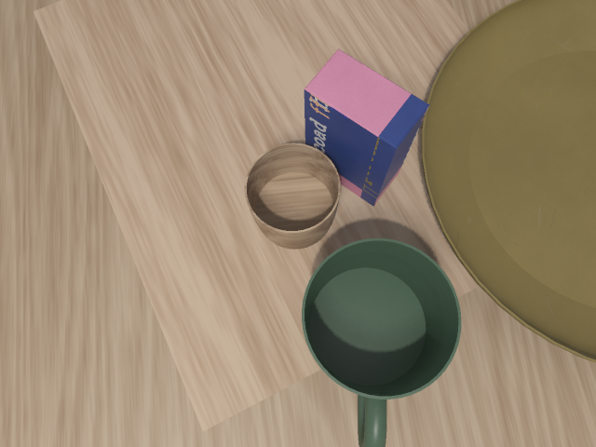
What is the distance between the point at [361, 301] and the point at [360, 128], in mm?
101
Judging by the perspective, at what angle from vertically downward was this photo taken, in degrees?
17
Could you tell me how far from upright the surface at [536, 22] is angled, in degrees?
61
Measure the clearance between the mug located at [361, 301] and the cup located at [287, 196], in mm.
19
